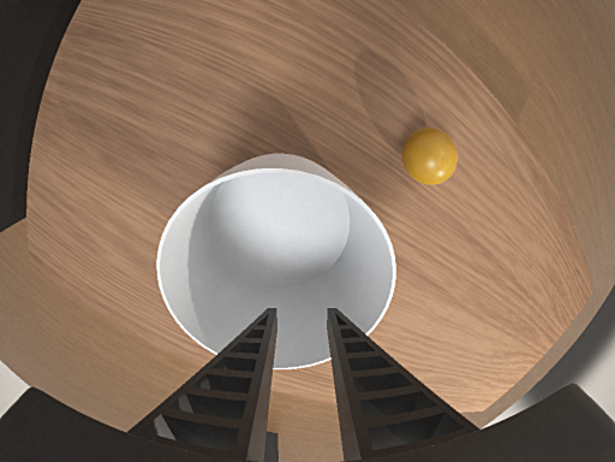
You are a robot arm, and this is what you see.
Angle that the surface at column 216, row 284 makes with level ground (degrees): 87
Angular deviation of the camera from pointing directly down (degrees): 24
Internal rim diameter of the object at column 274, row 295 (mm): 162
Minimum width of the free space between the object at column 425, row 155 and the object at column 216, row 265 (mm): 62
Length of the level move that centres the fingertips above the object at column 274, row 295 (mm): 33
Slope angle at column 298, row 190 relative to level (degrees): 0
